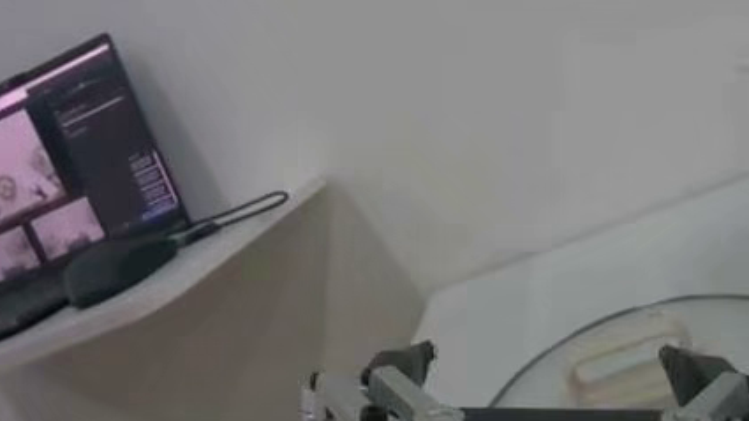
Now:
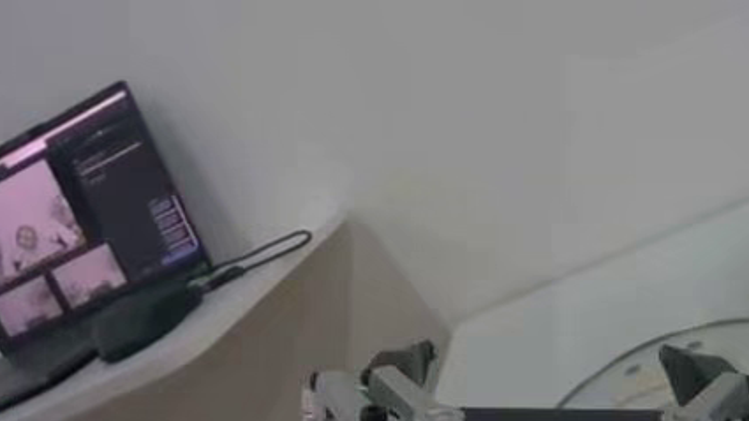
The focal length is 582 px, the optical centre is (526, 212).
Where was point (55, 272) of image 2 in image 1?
[34, 222]
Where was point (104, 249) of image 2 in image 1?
[83, 202]
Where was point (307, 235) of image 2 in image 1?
[284, 195]
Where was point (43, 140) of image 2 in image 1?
[24, 89]
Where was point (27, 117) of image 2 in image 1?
[10, 66]
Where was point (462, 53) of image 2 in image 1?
[448, 23]
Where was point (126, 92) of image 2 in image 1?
[109, 45]
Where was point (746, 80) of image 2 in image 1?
[727, 64]
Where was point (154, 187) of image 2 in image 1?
[134, 144]
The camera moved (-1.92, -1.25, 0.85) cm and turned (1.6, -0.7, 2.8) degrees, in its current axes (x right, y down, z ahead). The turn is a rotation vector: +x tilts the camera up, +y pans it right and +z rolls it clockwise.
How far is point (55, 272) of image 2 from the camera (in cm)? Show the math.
Match in image 1: (34, 222)
Lens distortion: small
With the camera's turn undone = (34, 222) rotated by (-1.6, 0.7, -2.8) degrees = (47, 262)
Disparity in y = 262 − 272 = -10 px
Pixels from centre = 262 − 212 = 50 px
Depth = (focal length × move down − pixels from centre × move ahead) / disparity = (582 × (-1.25) − 50 × 0.85) / (-10) = (-727.5 − 42.5) / (-10) = -770 / (-10) = 77.0 cm
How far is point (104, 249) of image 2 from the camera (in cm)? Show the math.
Match in image 1: (83, 202)
Lens distortion: small
With the camera's turn undone = (83, 202) rotated by (-1.6, 0.7, -2.8) degrees = (94, 240)
Disparity in x = 94 − 104 = -10 px
Pixels from centre = 94 − 526 = -432 px
Depth = (focal length × move right − pixels from centre × move ahead) / disparity = (582 × (-1.92) − (-432) × 0.85) / (-10) = (-1117.44 − (-367.2)) / (-10) = -750.24 / (-10) = 75.0 cm
